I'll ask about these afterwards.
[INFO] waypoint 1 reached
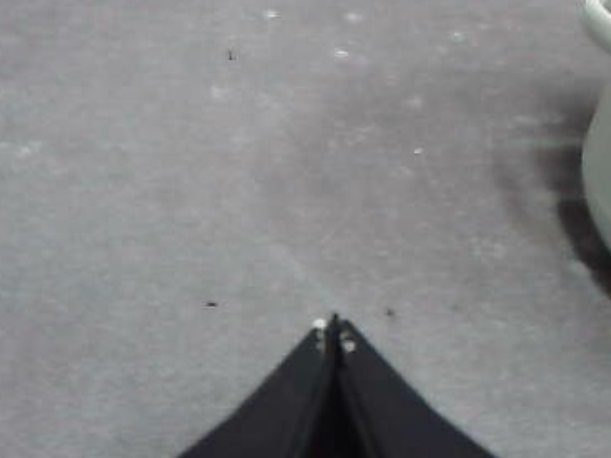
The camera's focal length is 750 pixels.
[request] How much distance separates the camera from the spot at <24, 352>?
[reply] around 29.3 centimeters
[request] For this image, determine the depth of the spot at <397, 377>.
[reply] around 10.6 centimeters
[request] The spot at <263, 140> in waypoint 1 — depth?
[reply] around 42.6 centimeters
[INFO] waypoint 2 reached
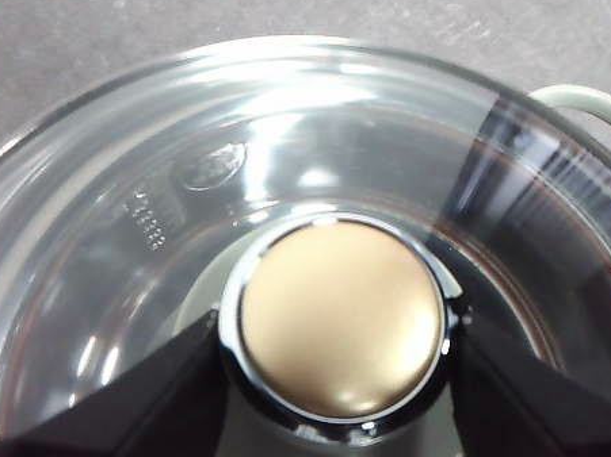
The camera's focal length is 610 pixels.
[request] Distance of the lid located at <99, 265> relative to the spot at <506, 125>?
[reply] around 13.0 centimeters
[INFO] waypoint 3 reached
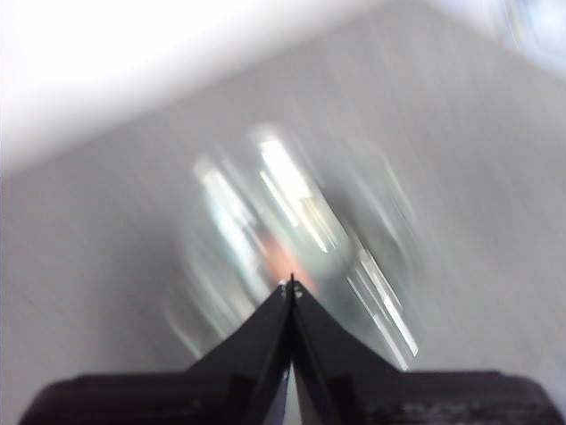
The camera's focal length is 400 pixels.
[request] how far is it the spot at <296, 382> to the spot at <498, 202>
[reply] around 61.9 centimeters
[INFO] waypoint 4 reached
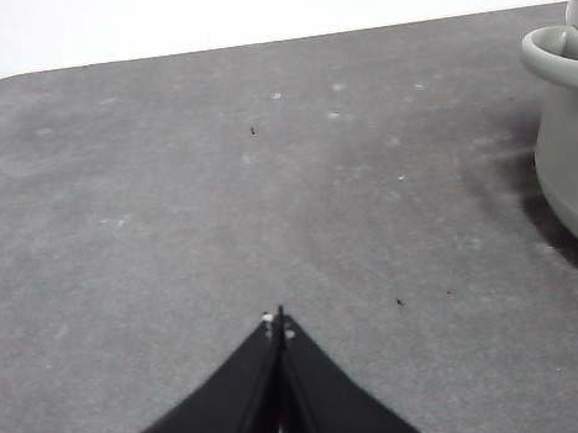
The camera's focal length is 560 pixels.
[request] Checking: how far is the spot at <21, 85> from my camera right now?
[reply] around 71.7 centimeters
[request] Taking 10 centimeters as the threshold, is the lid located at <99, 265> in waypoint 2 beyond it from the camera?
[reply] yes
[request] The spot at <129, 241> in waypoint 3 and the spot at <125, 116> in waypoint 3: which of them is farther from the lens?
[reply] the spot at <125, 116> in waypoint 3
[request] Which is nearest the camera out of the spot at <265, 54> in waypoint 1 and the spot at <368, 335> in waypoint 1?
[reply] the spot at <368, 335> in waypoint 1
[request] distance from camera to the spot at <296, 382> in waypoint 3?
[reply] around 11.0 centimeters
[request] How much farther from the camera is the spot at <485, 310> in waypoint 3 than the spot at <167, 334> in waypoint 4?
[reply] 22.0 centimeters
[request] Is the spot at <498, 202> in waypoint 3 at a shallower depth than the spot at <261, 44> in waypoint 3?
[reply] yes
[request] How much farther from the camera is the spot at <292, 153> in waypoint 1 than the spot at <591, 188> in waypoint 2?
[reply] 24.1 centimeters
